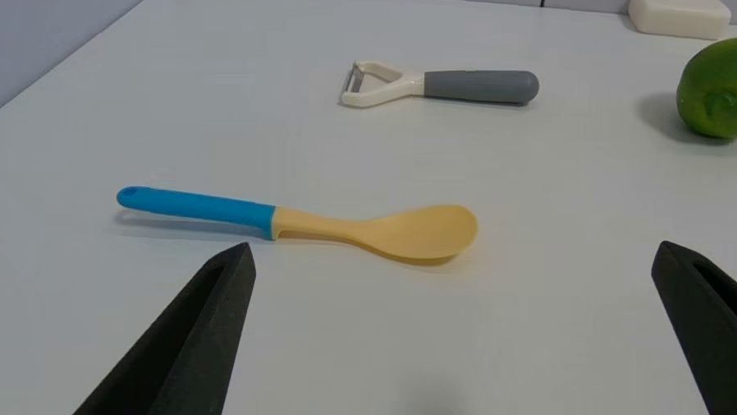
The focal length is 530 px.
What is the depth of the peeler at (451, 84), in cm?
39.3
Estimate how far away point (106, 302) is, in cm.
23.4
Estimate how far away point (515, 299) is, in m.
0.252
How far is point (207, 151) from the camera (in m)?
0.327
